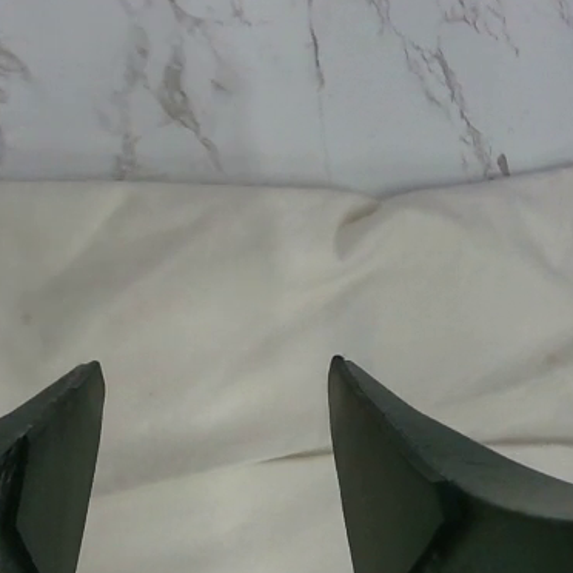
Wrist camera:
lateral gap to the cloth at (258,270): right by 2 cm
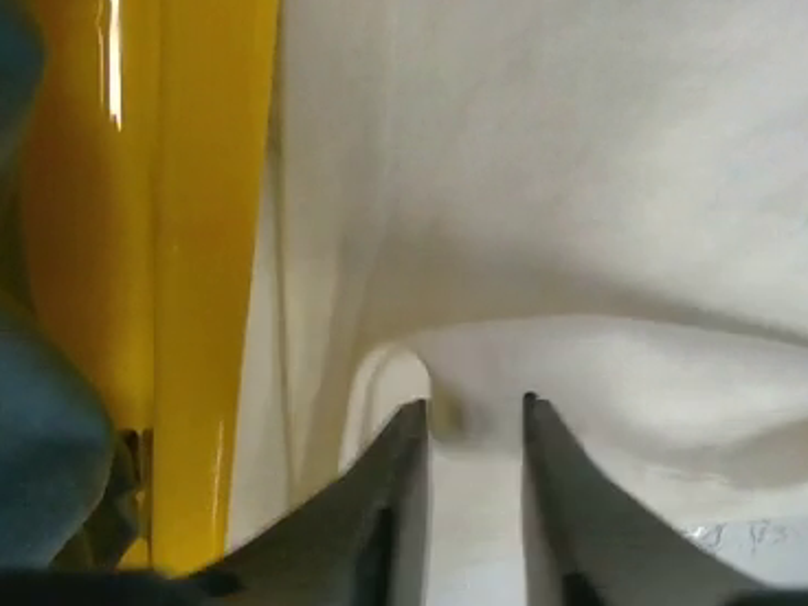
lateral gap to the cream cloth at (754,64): right by 6 cm
